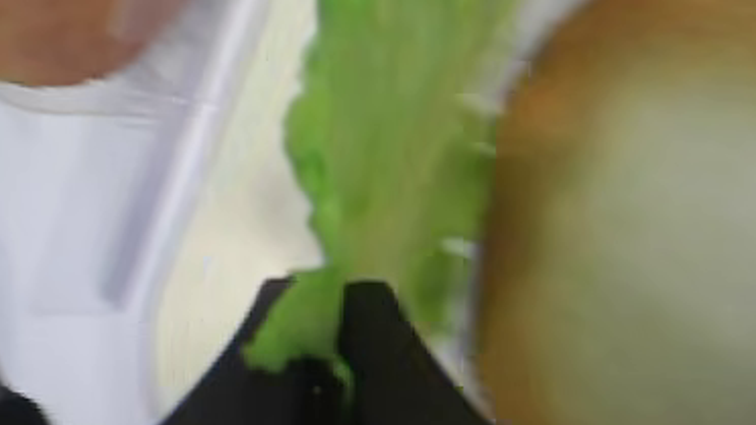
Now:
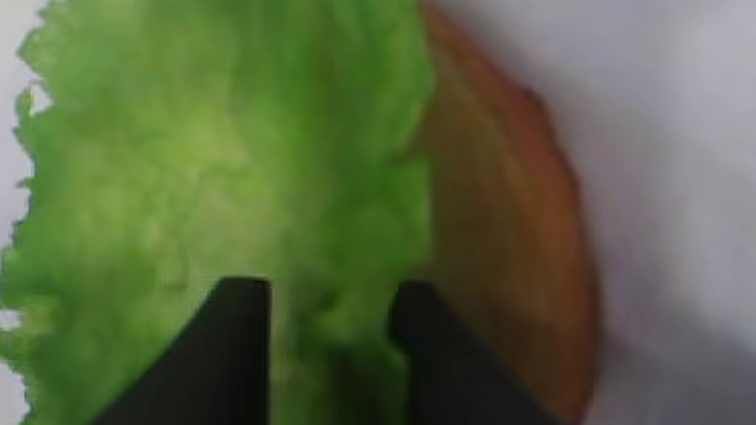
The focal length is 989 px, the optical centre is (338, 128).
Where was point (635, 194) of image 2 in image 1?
out of view
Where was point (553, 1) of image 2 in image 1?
out of view
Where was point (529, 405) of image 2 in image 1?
on the gripper
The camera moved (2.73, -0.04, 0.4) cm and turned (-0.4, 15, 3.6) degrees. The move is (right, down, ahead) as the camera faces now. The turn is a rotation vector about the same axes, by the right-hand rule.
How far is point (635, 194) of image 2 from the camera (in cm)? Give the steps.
In image 1: out of view, so can't triangulate
Depth by eye ≈ 12.9 cm
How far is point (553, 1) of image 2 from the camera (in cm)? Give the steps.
In image 1: out of view, so can't triangulate
Depth by eye ≈ 13.5 cm
